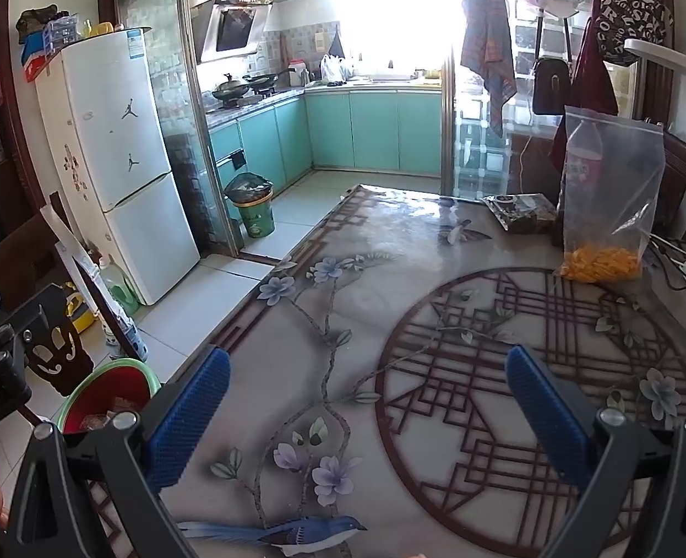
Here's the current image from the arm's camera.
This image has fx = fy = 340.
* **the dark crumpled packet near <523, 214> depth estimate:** 557 mm
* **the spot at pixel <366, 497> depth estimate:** 267 mm
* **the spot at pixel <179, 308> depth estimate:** 1682 mm
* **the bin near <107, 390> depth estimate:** 519 mm
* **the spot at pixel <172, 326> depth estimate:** 1579 mm
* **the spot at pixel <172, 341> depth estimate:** 1494 mm
